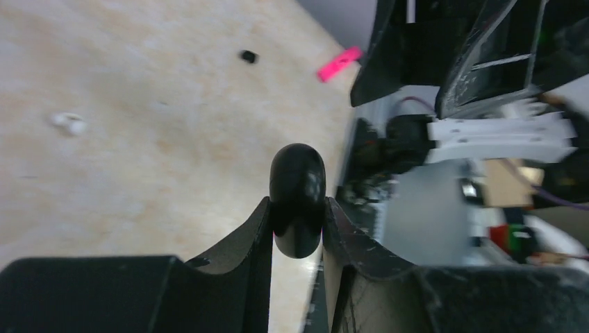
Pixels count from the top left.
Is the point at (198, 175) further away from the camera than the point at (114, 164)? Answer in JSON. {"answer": true}
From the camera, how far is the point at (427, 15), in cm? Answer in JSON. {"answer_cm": 23.4}
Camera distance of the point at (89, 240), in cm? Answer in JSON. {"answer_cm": 29.3}
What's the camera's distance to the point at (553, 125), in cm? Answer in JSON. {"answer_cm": 44.1}
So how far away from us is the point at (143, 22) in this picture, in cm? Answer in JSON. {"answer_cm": 39.1}
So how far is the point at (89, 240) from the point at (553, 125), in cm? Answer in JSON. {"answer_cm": 61.8}
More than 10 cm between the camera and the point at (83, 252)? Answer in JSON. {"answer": true}
